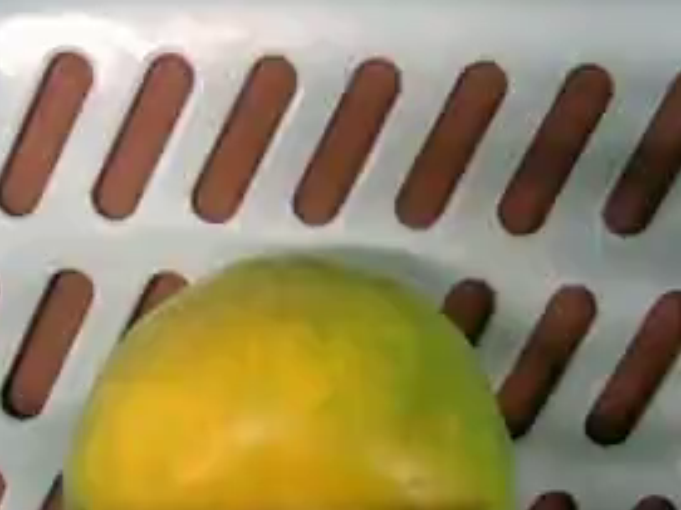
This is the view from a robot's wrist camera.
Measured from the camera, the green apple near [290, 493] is 15 centimetres away.
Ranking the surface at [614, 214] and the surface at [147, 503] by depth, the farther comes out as the surface at [614, 214].
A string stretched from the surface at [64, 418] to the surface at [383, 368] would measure 10 centimetres.
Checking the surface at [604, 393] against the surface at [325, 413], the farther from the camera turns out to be the surface at [604, 393].
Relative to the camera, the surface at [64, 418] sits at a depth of 22 centimetres.
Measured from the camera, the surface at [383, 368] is 16 centimetres away.
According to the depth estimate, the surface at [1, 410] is 22 centimetres from the camera.
